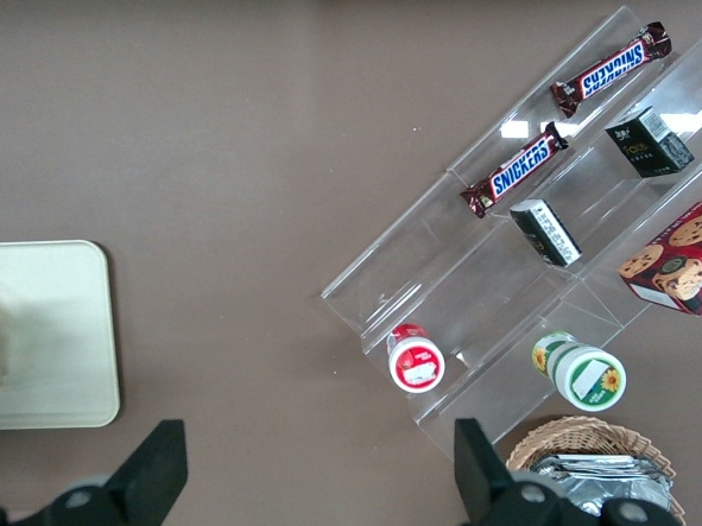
What's the depth to the tray near <55, 336>, in cm?
Answer:
Around 64.1 cm
Along the viewing direction, how far away is the surface at <260, 67>, in cm?
Answer:
Around 59.6 cm
How far are the surface at <428, 27> and the tray near <55, 336> from each other, in cm?
Answer:
Around 63.3 cm
Identify the one closer to the camera: the surface at <179, 431> or the surface at <290, 83>.
Answer:
The surface at <179, 431>
Measure the straight-line distance from the surface at <260, 67> to the surface at <179, 431>. Give it in cm.
Answer:
Around 55.1 cm
